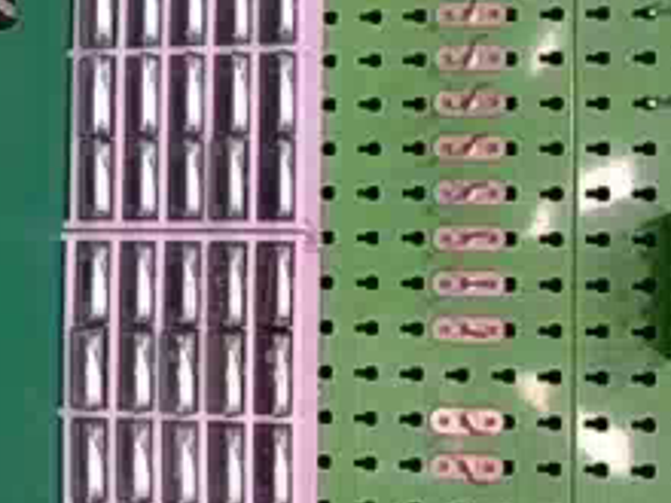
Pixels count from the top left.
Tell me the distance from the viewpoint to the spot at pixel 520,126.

about 72.2 centimetres

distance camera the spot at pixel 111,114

about 60.0 centimetres

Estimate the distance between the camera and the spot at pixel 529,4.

about 72.9 centimetres

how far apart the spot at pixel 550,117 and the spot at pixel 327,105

about 24.4 centimetres

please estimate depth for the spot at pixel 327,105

about 74.8 centimetres

